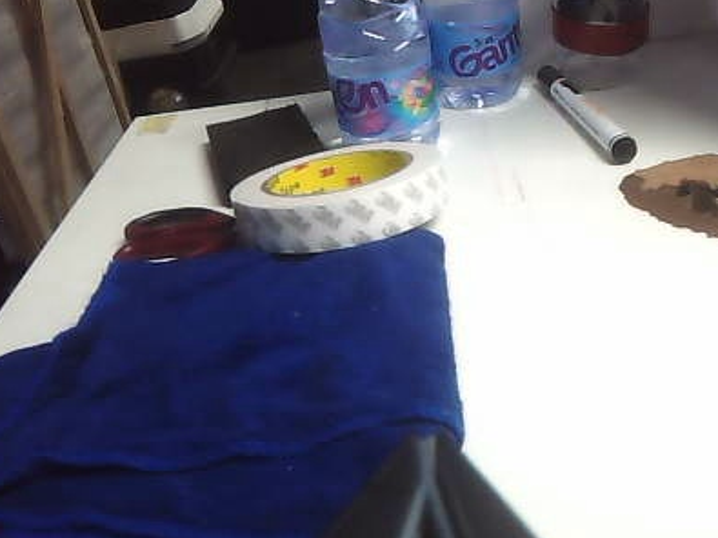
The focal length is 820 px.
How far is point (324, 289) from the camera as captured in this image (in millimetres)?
385

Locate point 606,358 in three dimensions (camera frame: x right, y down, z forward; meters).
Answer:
(0.103, 0.037, 0.336)

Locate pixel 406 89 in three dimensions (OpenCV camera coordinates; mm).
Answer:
(29, -108, 496)

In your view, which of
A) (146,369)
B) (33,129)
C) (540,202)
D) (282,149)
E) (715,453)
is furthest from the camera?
(33,129)

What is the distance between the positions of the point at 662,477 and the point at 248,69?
301.1cm

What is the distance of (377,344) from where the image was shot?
1.150ft

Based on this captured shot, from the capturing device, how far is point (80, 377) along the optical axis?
0.363 m

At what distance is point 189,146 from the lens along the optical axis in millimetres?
614

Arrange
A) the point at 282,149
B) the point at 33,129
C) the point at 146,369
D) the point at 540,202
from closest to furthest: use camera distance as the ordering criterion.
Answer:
1. the point at 146,369
2. the point at 540,202
3. the point at 282,149
4. the point at 33,129

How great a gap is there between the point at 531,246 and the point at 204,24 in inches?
109.99

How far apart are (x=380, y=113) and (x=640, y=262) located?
19.2 cm

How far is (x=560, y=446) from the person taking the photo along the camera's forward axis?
0.305 metres

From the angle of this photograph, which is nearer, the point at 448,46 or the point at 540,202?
the point at 540,202

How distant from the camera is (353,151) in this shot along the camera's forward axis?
478mm

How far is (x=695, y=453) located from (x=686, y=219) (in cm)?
15.3

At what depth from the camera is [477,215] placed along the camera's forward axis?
44.6 centimetres

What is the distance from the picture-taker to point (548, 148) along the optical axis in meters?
0.497

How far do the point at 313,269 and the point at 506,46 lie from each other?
0.833 feet

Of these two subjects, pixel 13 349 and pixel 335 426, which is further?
pixel 13 349

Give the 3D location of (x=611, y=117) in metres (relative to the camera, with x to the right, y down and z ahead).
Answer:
(0.164, -0.099, 0.525)

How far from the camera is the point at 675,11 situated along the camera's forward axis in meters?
0.625

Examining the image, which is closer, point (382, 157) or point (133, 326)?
point (133, 326)

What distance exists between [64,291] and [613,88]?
37.6cm
